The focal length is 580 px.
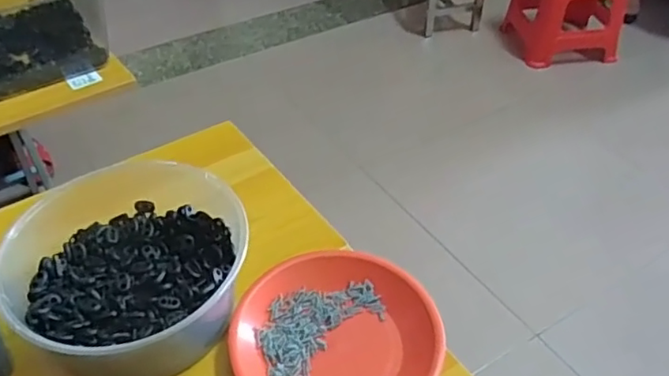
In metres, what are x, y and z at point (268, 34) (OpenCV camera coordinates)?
(-0.247, -0.578, 2.174)

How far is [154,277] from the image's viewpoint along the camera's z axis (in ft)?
1.835

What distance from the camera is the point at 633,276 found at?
1387 millimetres

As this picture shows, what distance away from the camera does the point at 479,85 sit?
6.952 feet

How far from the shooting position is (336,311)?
0.593m

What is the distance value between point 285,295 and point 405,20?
1.911m

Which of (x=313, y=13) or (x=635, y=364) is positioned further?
(x=313, y=13)

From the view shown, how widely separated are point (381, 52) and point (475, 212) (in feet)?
2.467

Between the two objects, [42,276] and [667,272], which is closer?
[42,276]

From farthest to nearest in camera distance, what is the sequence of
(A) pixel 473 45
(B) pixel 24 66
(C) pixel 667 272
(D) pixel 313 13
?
(D) pixel 313 13
(A) pixel 473 45
(C) pixel 667 272
(B) pixel 24 66

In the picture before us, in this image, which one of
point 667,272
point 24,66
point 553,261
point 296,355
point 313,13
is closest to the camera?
point 296,355

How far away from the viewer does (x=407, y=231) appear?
149.7cm

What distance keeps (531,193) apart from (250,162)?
1.043 metres

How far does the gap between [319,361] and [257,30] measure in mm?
1856

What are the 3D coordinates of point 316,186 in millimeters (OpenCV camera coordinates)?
(-54, -7, 1714)

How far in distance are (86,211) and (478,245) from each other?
4.175 ft

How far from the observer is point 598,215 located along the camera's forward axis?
144.5 centimetres

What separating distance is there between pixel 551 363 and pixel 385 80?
1244 mm

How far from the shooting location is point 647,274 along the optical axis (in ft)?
4.453

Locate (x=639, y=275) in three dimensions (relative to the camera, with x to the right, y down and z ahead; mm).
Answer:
(698, 199, 1374)

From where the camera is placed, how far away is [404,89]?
2141 mm

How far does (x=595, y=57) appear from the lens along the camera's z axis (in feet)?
6.540

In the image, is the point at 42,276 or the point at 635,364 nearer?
the point at 42,276
